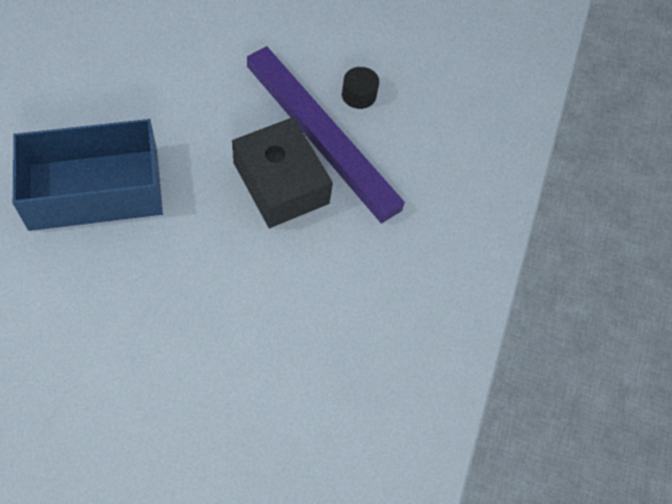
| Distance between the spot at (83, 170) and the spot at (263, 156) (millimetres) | 156 |
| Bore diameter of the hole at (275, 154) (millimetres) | 17 |
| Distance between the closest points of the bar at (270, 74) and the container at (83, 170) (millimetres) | 115 |
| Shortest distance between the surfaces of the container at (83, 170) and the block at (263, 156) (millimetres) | 63 |
